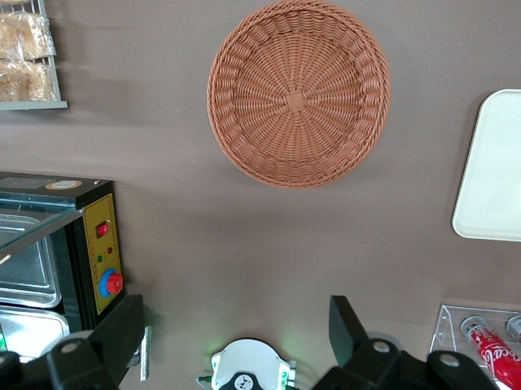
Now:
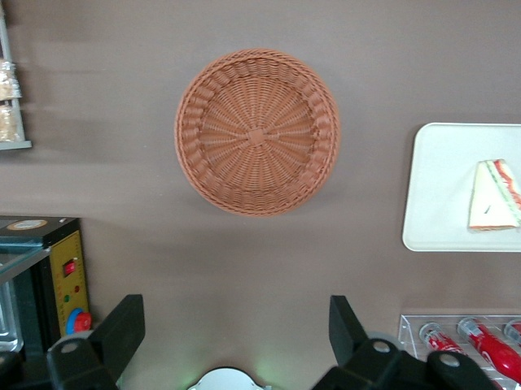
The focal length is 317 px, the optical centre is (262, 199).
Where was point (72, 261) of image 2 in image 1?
[104, 223]
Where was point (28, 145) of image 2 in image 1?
[64, 105]
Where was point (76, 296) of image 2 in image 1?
[109, 257]
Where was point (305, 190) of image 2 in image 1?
[345, 163]
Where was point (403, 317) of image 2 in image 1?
[444, 307]
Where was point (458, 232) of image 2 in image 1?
[519, 220]
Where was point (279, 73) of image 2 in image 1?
[324, 28]
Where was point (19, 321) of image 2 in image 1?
[57, 276]
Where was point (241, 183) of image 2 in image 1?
[276, 152]
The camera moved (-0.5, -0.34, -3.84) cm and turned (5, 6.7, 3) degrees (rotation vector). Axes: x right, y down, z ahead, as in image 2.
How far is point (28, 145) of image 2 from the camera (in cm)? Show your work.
Match in image 1: (64, 105)
Lens distortion: small
Without the rotation = (64, 105) rotated by (-5, -6.7, -3) degrees = (9, 140)
Disparity in x = 9 − 28 = -19 px
Pixels from centre = 9 − 262 = -253 px
Depth = (focal length × move right − pixels from centre × move ahead) / disparity = (317 × (-0.5) − (-253) × (-3.84)) / (-19) = (-158.5 − 971.52) / (-19) = -1130.02 / (-19) = 59.5 cm
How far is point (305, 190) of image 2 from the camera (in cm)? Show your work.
Match in image 1: (345, 163)
Lens distortion: small
Without the rotation = (345, 163) rotated by (-5, -6.7, -3) degrees = (305, 188)
Disparity in y = 188 − 190 = -2 px, too small to triangulate
Depth ≈ 59.5 cm
